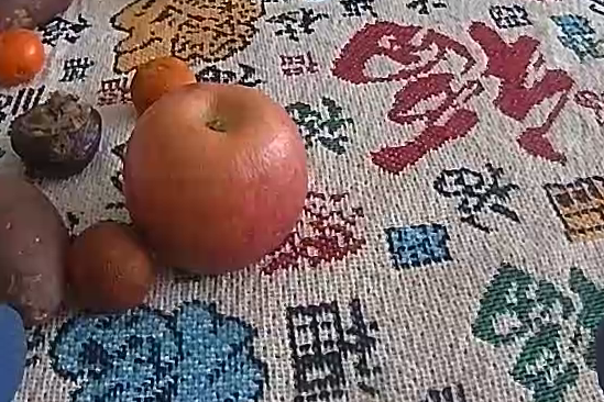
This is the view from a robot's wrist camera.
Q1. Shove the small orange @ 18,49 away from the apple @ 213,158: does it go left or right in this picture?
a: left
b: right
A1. a

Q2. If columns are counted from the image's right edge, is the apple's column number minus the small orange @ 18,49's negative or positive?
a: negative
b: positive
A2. a

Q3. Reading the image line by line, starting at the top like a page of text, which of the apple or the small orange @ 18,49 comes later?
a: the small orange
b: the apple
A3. b

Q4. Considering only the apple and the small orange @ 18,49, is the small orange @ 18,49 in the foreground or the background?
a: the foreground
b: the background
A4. b

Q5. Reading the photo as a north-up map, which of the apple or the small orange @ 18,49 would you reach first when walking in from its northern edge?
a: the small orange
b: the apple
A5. a

